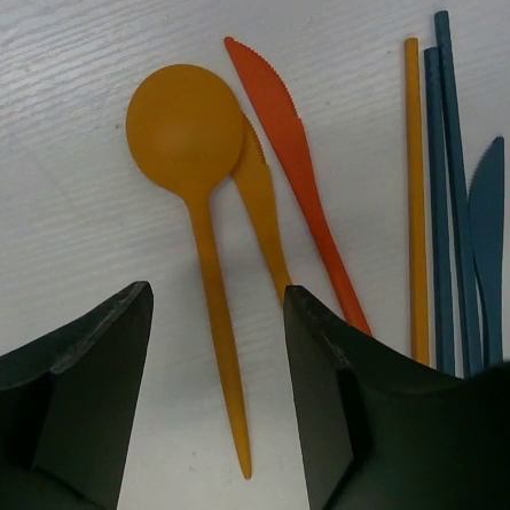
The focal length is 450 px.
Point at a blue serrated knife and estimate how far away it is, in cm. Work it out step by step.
Location: (486, 188)
Edge pixels: (473, 252), (502, 252)
Size in pixels = 502 - 473 = 29 px
Actual size: about 1.2 cm
Distance = focal length * actual size / size in pixels = 450 * 1.2 / 29 = 18.6 cm
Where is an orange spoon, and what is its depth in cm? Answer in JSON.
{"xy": [183, 115], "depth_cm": 15.4}
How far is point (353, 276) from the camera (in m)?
0.179
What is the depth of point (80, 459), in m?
0.083
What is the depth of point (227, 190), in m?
0.168
